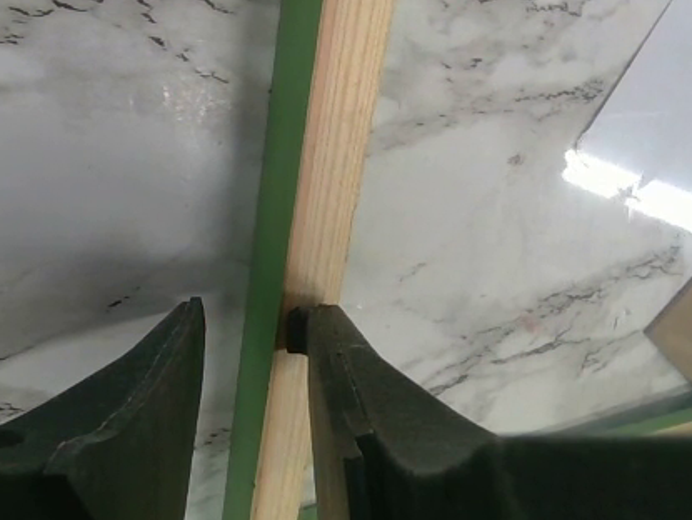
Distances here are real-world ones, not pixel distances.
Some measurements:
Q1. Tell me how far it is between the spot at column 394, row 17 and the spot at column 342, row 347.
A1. 3.0 inches

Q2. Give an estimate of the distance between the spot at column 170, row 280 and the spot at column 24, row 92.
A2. 2.1 inches

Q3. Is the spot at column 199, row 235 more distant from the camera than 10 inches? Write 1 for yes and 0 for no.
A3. 0

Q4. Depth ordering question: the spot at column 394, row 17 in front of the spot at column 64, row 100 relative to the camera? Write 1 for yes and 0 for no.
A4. 0

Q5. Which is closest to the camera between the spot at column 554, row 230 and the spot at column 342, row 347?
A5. The spot at column 342, row 347

